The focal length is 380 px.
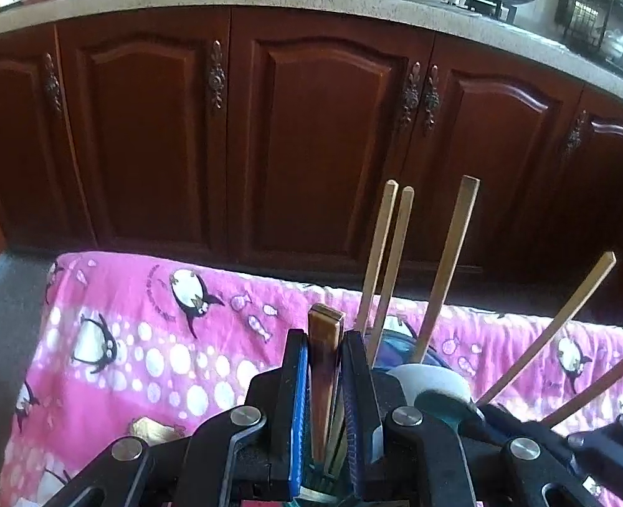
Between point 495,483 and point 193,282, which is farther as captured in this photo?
point 193,282

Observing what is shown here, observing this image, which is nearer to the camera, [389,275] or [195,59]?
[389,275]

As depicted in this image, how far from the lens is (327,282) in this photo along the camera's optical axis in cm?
110.5

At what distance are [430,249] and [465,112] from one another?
15.58 inches

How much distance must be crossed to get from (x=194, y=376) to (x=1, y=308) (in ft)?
3.411

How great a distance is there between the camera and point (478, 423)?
0.139 metres

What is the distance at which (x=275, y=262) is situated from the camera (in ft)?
3.456

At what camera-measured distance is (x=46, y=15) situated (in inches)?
21.88

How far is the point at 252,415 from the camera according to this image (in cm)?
8.0

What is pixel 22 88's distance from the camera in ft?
2.177

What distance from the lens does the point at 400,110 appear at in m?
0.757

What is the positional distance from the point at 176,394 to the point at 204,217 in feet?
2.320

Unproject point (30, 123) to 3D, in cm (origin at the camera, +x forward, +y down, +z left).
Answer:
(72.7, -32.0, 70.0)

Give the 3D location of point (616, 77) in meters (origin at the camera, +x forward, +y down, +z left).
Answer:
(0.629, -0.422, -0.726)

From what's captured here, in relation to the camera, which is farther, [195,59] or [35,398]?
[195,59]

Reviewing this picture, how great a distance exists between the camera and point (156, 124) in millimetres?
771

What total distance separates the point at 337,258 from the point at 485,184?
43.6 cm
